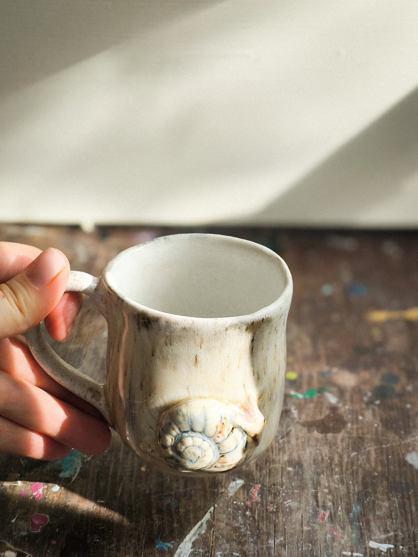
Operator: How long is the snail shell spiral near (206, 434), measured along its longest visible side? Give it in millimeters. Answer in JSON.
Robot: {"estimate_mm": 43}
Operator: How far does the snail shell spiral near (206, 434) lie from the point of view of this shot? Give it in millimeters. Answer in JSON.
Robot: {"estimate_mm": 343}
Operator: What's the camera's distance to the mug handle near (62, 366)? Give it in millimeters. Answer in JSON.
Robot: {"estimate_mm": 381}
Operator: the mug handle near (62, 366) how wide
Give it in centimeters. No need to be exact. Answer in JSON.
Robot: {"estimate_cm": 4}
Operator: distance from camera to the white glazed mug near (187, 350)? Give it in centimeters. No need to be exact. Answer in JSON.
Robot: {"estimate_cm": 34}
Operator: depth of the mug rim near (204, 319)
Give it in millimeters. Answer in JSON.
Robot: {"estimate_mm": 337}
